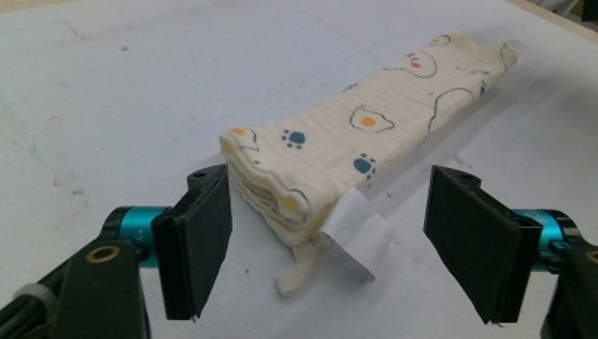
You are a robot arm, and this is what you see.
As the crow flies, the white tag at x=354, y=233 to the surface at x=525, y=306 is 112 mm.
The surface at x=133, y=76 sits 244 mm from the camera.
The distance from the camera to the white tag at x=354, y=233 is 160 mm.
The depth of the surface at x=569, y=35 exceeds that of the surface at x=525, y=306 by 259 mm.
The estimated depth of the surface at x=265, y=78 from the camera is 269 mm.
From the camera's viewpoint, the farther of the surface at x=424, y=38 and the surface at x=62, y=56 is the surface at x=424, y=38.
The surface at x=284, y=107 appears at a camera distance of 250 mm.
